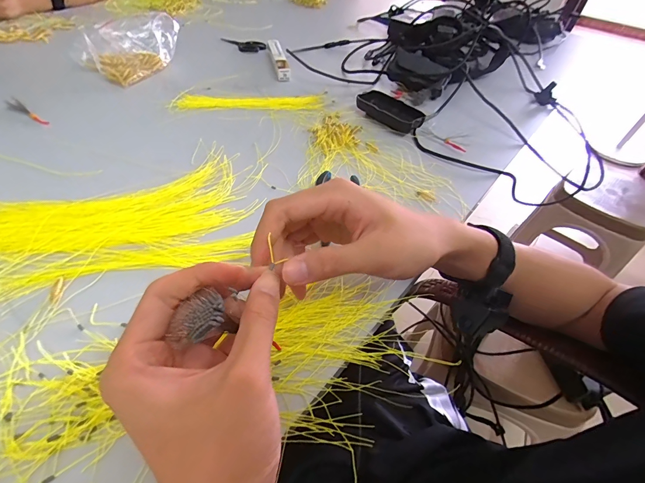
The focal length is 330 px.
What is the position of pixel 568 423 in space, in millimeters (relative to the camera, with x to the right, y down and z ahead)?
(410, 304, 545)

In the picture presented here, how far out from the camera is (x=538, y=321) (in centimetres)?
35.9

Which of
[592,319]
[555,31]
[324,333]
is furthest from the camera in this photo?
[555,31]

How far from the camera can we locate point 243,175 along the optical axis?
39.5cm

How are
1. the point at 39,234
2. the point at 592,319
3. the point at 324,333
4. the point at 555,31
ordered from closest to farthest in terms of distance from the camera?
the point at 324,333, the point at 39,234, the point at 592,319, the point at 555,31

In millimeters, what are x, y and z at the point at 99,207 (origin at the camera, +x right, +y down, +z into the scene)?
(-228, -35, 333)

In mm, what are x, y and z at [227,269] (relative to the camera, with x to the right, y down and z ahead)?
(-53, 16, 184)

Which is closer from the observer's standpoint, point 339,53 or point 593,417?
point 593,417

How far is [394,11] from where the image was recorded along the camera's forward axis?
0.94m

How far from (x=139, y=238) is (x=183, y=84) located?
368 millimetres

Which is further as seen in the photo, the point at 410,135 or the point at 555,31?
the point at 555,31

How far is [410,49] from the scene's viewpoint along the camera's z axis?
0.60m

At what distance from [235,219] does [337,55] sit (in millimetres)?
551

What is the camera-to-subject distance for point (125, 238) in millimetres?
305

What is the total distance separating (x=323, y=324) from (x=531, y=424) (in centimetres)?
54.1

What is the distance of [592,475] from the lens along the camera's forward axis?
0.978 feet

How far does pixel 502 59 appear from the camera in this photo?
647mm

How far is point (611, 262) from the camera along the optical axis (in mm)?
1021

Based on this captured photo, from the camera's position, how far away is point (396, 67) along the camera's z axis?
0.58m

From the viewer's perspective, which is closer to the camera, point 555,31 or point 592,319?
point 592,319

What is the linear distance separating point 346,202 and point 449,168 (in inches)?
10.88

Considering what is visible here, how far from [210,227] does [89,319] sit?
0.416ft

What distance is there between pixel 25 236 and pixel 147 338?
0.761ft
